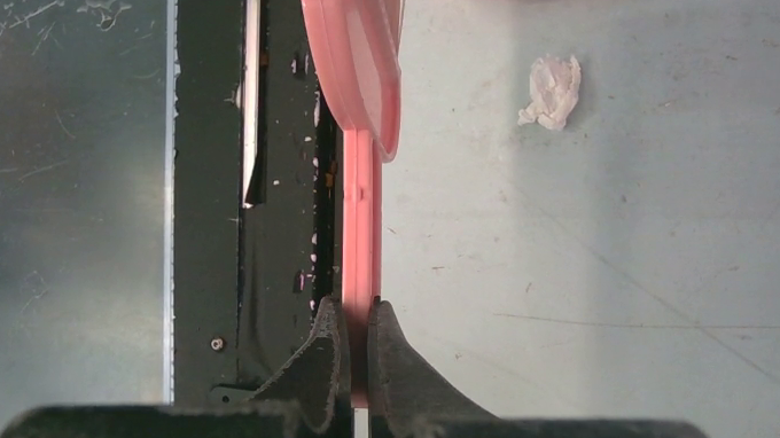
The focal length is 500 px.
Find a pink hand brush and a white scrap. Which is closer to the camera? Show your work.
Pink hand brush: pixel (360, 232), depth ≈ 13.9 cm
White scrap: pixel (554, 91), depth ≈ 28.9 cm
Comparison: 13.9 < 28.9
Closer: pink hand brush
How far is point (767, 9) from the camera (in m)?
0.267
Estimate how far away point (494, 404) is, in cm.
31.7
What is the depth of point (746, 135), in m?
0.271
